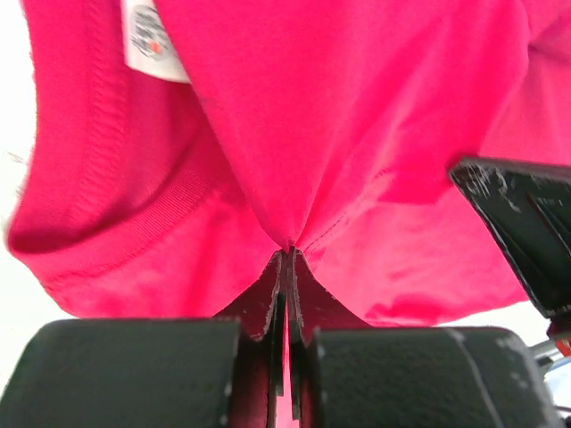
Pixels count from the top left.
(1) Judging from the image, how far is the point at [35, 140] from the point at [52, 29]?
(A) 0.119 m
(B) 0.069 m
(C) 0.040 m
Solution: (C)
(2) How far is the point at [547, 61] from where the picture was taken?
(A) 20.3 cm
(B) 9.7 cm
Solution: (A)
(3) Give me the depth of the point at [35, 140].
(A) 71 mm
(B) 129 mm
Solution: (B)
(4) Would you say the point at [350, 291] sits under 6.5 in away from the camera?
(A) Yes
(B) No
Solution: (B)
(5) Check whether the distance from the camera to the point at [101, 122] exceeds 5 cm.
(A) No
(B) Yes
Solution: (B)
